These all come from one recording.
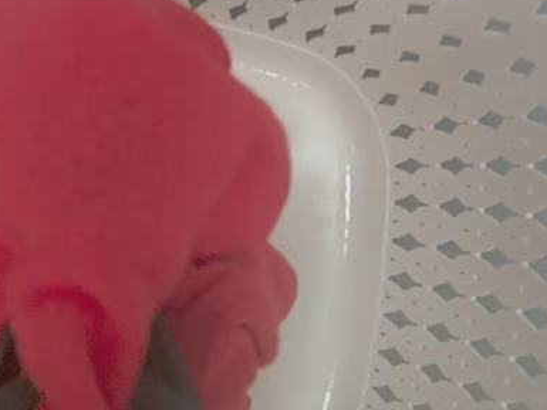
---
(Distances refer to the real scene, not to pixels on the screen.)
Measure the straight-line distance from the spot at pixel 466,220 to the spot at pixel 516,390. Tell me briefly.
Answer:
roughly 0.050 m
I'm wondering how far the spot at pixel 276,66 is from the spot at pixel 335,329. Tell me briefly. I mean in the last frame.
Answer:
roughly 0.095 m
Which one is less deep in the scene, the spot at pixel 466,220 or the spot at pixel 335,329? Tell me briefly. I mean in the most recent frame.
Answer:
The spot at pixel 466,220 sits closer.
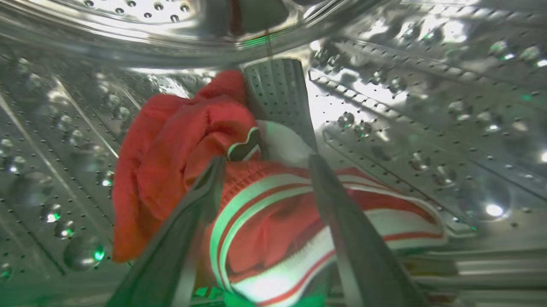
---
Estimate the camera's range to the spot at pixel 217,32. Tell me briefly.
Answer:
I'd estimate 0.246 m.
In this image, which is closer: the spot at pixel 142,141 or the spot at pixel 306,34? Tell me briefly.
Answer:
the spot at pixel 142,141
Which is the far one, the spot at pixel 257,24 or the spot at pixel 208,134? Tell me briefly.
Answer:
I'd go with the spot at pixel 257,24.
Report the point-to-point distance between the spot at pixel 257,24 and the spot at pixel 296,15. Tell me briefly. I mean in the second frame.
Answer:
Looks like 0.046 m.
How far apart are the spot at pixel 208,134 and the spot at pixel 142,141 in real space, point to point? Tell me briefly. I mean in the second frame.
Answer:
Looks like 0.072 m.
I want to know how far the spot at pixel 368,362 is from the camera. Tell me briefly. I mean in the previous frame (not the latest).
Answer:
It's 0.254 m away.
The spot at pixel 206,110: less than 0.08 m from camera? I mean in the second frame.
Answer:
no
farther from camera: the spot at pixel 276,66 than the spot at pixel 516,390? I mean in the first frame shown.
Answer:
yes
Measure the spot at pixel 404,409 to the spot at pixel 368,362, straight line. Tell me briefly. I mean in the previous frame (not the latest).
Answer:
It comes to 0.021 m.
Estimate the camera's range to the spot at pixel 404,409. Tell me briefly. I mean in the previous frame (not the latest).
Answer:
Close to 0.239 m.
